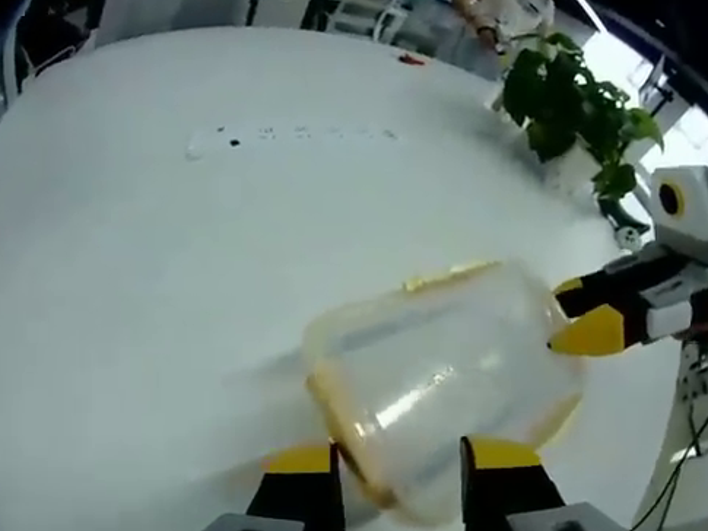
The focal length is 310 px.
the surface at [355, 152] range from camera (meters) = 0.343
d(the surface at [172, 169], the surface at [294, 242]) (meters) = 0.148
the surface at [294, 242] distance from lens (meters) = 0.241
far object the surface at [171, 380] vs the surface at [637, 415] = surface at [637, 415]
the surface at [184, 337] vs the surface at [450, 257] nearer camera = surface at [184, 337]
sensor-to-surface at [172, 169] distance (meters) = 0.249
est. distance the surface at [450, 257] to the surface at [171, 380] (meters) = 0.256
